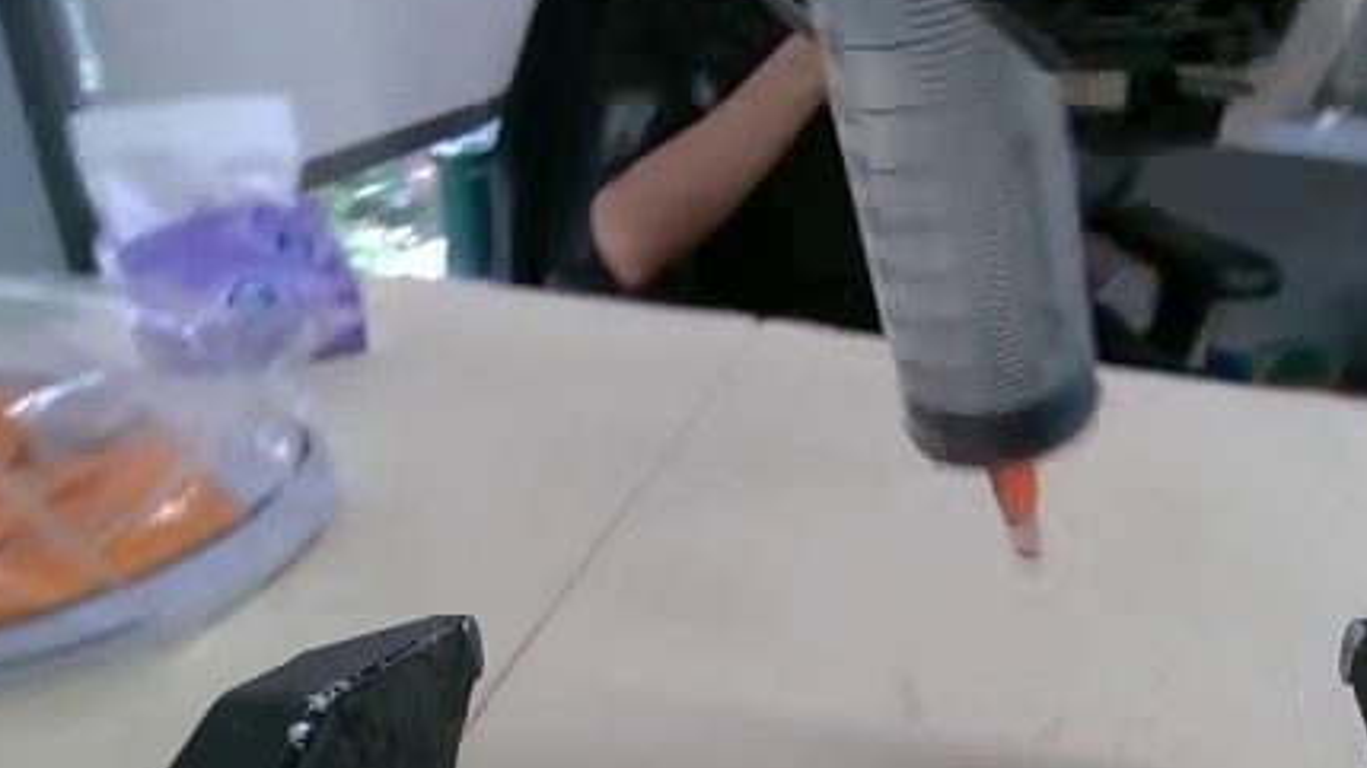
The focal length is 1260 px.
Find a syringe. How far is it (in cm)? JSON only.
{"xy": [944, 148], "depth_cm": 24.8}
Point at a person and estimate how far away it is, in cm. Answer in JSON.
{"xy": [702, 122], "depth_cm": 98.7}
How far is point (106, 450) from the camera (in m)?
0.485
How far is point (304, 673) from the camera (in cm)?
8.0
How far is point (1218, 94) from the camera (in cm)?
23.0
